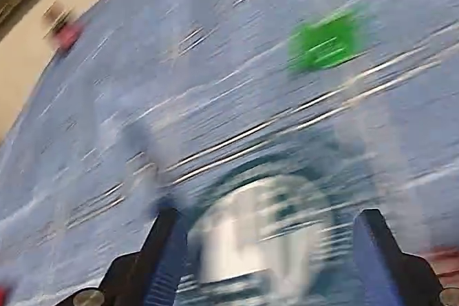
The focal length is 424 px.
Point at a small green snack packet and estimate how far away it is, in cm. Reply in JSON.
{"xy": [326, 44], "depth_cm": 28.1}
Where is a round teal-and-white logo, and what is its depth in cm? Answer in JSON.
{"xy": [267, 254], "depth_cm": 20.3}
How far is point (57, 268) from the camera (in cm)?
30.0
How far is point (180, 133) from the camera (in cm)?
31.5
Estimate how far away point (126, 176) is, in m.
0.322
